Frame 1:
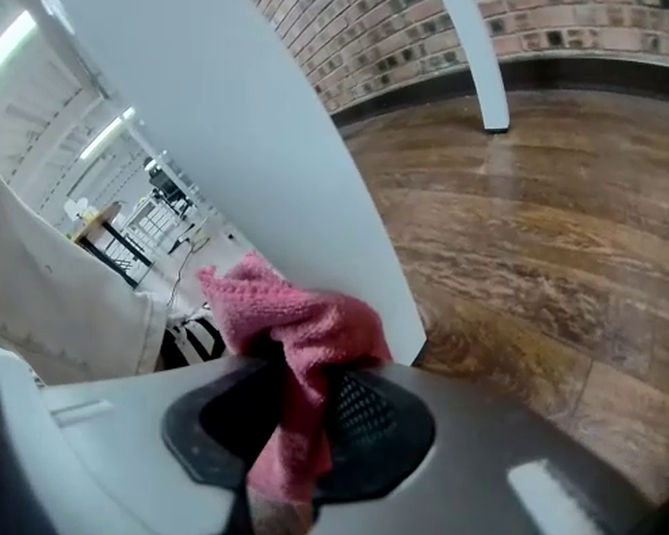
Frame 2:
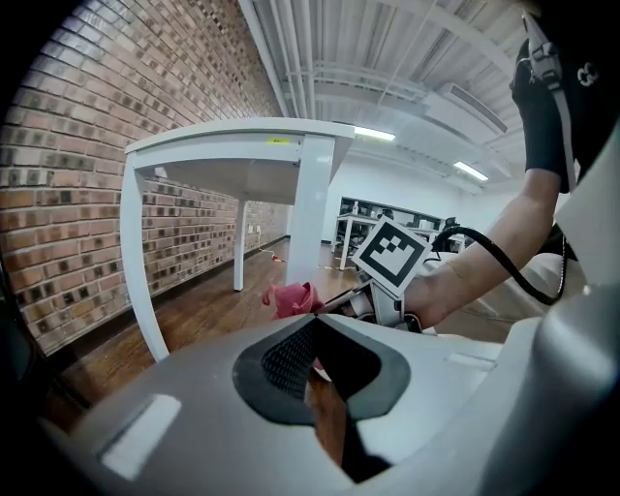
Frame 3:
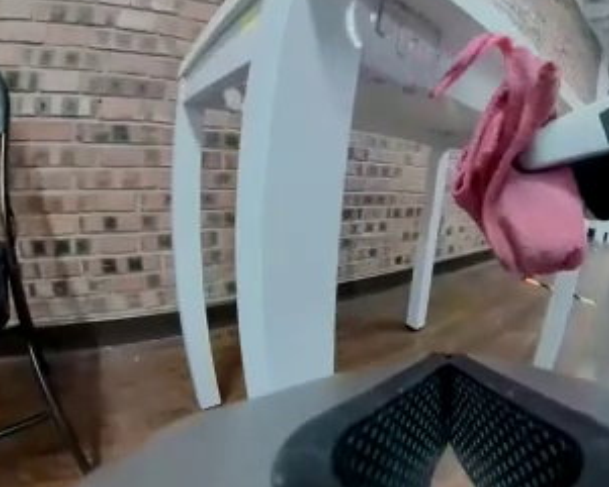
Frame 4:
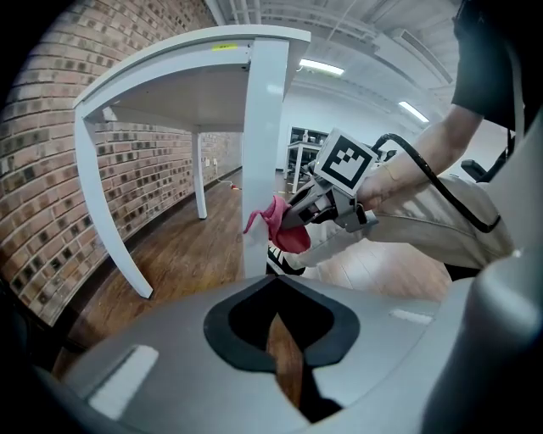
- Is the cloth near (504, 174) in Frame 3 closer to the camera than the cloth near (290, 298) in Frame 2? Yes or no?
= Yes
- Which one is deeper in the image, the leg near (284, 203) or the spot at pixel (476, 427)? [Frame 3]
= leg near (284, 203)
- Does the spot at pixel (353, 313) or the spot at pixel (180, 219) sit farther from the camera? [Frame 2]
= spot at pixel (180, 219)
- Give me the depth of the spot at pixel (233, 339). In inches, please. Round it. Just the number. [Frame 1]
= 4
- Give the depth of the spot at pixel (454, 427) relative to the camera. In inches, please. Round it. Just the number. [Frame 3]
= 4
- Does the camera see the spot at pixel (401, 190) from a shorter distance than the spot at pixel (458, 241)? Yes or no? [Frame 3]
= Yes
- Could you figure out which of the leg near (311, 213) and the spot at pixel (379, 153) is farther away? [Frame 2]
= spot at pixel (379, 153)
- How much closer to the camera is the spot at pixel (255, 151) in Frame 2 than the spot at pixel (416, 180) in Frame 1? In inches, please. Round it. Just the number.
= 6
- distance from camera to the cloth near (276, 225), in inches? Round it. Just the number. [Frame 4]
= 8
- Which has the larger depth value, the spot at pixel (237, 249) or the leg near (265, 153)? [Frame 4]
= spot at pixel (237, 249)
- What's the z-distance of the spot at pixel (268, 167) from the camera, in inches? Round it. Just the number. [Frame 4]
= 7
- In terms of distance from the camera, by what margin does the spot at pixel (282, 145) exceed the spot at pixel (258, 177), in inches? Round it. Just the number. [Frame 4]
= 122
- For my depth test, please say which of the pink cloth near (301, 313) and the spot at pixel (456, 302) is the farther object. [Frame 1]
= spot at pixel (456, 302)
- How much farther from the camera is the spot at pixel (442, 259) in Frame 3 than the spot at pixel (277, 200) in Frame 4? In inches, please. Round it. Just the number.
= 52
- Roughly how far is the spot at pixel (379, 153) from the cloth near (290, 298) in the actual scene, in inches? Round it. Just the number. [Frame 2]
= 171
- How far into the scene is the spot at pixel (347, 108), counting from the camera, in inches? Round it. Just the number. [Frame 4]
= 109
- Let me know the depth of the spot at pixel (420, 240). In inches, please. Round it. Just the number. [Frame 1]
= 11
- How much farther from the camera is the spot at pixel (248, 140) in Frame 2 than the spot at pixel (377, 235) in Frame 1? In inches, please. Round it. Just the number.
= 4
